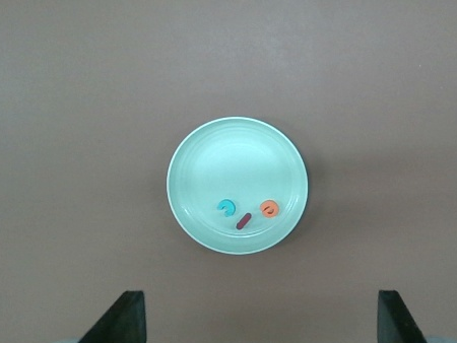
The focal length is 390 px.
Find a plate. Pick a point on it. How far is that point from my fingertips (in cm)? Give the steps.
Where the fingertips would meet: pixel (262, 299), depth: about 16.4 cm
Plate: pixel (236, 163), depth: about 56.8 cm
Ahead = object depth - fingertip depth = 56.8 - 16.4 = 40.4 cm
Right of the fingertips: about -6.4 cm
Down from the fingertips: about -4.3 cm
Distance = sqrt(ahead^2 + right^2 + down^2) = sqrt(40.4^2 + (-6.4)^2 + (-4.3)^2) = 41.1 cm
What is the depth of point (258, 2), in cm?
54.3
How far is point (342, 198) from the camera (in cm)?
58.2
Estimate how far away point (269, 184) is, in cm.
57.2
